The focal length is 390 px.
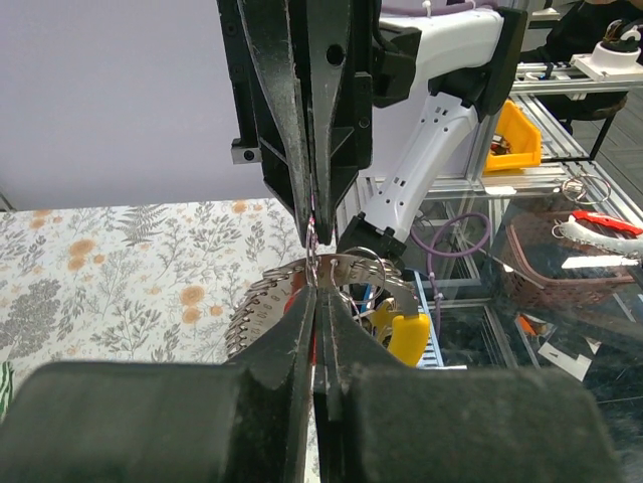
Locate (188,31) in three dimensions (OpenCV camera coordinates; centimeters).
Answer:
(-22.2, -35.1, 63.2)

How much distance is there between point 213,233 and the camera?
0.740m

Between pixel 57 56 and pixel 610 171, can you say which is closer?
pixel 57 56

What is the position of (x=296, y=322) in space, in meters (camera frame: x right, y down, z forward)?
(-0.007, 0.020, 0.103)

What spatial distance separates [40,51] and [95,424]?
0.836 metres

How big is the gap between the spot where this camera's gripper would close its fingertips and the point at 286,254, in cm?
55.3

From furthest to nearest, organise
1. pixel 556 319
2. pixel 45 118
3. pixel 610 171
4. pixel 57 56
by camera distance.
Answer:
1. pixel 610 171
2. pixel 45 118
3. pixel 57 56
4. pixel 556 319

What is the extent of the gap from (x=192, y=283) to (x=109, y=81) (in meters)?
0.388

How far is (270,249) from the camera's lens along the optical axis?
0.710m

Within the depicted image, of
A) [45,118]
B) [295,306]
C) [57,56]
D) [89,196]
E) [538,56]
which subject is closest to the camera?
[295,306]

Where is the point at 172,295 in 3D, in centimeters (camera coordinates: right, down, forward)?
(-24.9, 8.0, 64.0)

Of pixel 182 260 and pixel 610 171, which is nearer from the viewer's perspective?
pixel 182 260

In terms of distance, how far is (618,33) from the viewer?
110.2 centimetres

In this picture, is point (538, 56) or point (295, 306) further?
point (538, 56)

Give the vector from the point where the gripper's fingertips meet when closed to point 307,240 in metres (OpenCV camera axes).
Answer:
(-0.002, -0.021, 0.002)

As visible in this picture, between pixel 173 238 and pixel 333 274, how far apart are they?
0.646 metres

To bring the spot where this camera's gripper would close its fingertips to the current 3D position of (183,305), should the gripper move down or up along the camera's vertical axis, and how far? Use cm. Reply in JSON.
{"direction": "down", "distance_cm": 7.5}

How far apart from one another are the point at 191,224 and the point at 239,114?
23.27 inches

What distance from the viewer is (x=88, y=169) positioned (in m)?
0.803

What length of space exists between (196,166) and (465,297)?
0.580 metres

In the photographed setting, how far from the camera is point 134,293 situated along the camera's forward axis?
646 millimetres

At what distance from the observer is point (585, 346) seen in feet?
1.824

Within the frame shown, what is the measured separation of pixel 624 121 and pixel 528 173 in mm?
2608

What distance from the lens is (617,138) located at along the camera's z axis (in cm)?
257.6

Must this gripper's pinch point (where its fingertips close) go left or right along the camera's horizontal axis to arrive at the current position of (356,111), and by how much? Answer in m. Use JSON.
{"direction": "right", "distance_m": 0.020}

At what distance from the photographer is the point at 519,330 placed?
0.577 metres

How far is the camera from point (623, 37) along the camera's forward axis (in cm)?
108.8
